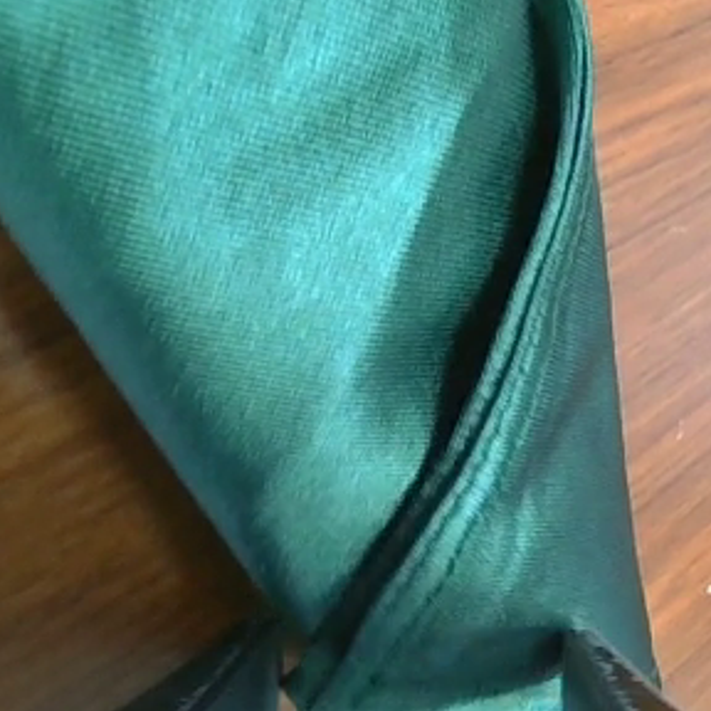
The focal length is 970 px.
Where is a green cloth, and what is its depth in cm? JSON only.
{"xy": [275, 122], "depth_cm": 8.8}
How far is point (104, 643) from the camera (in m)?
0.129
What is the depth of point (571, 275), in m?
0.122
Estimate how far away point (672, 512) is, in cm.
23.5
